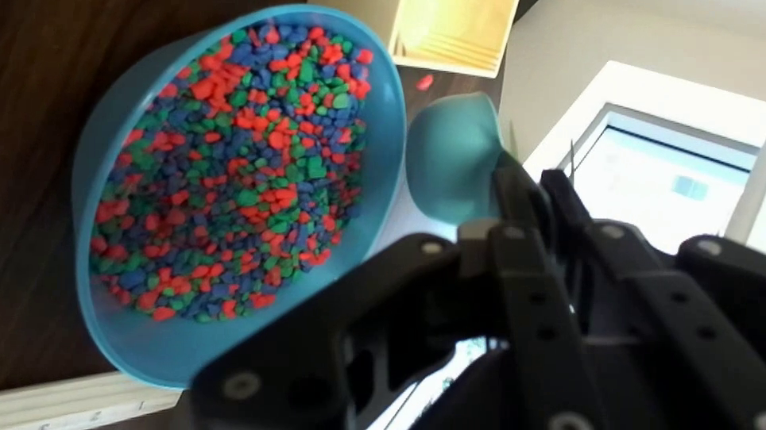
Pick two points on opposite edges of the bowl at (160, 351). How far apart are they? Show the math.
True size ~ 16.1 cm
Edge pixels: (76, 285), (391, 60)
Size in pixels = sqrt((391 - 76)**2 + (285 - 60)**2) = 387 px
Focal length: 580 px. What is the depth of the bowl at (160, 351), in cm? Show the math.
Distance from the camera = focal length * true size / size in pixels = 580 * 16.1 / 387 = 24.1 cm
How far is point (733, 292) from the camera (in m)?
0.111
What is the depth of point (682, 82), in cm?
147.3
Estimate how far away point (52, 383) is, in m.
0.266
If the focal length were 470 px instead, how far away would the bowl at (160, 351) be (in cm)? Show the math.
Distance from the camera = focal length * true size / size in pixels = 470 * 16.1 / 387 = 19.6 cm
